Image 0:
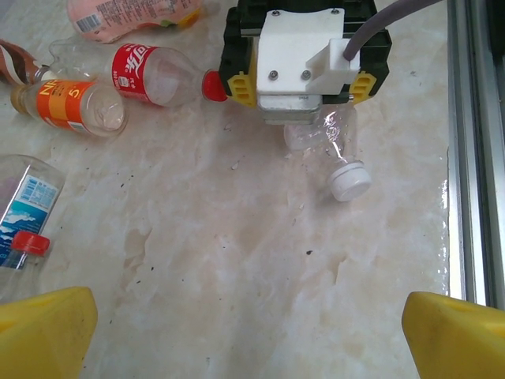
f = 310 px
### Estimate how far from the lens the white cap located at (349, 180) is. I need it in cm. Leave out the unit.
23.8

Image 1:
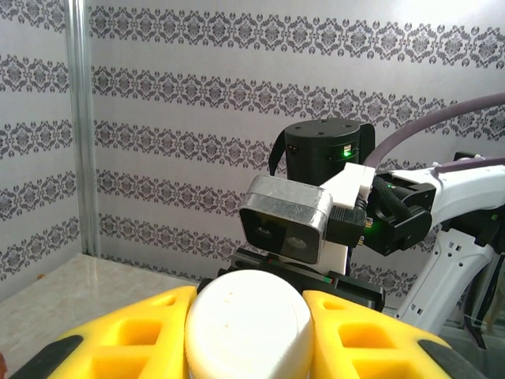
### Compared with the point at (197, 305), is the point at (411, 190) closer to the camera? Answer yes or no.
No.

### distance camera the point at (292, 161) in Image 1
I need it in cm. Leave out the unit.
23.2

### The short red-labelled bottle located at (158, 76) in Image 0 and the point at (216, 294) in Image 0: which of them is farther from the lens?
short red-labelled bottle located at (158, 76) in Image 0

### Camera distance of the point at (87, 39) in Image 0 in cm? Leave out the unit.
44.0

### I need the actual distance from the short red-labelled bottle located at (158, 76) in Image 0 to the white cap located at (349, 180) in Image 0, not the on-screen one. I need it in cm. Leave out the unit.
23.3

